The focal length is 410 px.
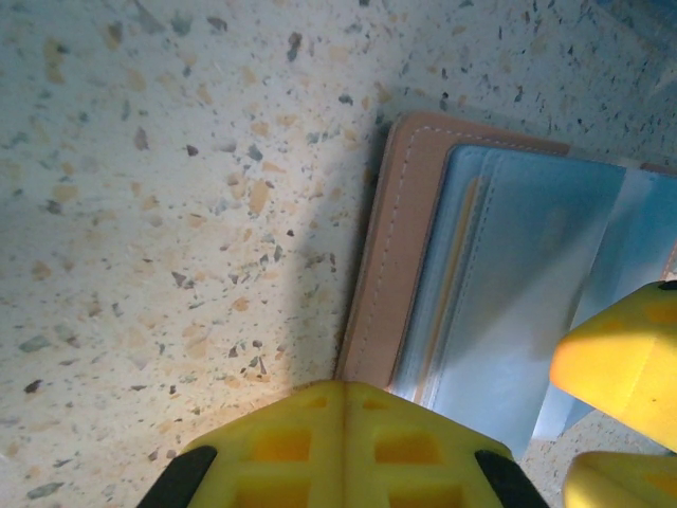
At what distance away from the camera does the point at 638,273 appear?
0.153 metres

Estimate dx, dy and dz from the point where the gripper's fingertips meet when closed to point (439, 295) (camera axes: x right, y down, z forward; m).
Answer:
(0.022, -0.025, 0.000)

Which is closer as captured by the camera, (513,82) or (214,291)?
(214,291)

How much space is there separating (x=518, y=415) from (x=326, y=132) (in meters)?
0.106

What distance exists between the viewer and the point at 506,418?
12.4 cm

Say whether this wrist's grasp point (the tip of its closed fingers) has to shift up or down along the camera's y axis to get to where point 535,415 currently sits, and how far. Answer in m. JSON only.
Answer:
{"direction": "down", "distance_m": 0.018}

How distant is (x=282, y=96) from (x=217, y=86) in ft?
0.035

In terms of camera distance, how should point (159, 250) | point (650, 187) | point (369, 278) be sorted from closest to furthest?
point (159, 250) → point (369, 278) → point (650, 187)

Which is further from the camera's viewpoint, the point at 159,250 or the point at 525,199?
the point at 525,199

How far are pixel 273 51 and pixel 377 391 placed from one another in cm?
6.5

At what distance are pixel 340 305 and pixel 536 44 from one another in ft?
0.246

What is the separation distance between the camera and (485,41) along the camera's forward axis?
0.086 metres

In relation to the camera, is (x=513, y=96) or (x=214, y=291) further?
(x=513, y=96)

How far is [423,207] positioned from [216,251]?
4.2 centimetres

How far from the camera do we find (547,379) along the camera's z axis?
12.8cm

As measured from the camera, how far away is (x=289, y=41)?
0.064 metres

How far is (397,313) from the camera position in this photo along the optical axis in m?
0.092

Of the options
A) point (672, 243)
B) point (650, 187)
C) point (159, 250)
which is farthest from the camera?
point (672, 243)

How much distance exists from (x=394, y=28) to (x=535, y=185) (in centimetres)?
4.9

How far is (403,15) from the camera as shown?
7.3cm

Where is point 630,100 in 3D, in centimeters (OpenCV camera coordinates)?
(8.9, -4.7, 12.4)

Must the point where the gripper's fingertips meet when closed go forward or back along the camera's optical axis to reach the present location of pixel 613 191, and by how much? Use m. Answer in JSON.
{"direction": "forward", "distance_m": 0.022}

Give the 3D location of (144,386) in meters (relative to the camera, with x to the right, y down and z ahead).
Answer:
(-0.033, 0.023, 0.070)

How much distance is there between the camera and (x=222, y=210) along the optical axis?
0.221ft

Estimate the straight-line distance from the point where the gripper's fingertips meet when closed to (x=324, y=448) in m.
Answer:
0.030

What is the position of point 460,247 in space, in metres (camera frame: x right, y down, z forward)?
(0.027, -0.001, 0.091)

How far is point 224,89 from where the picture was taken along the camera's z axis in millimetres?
61
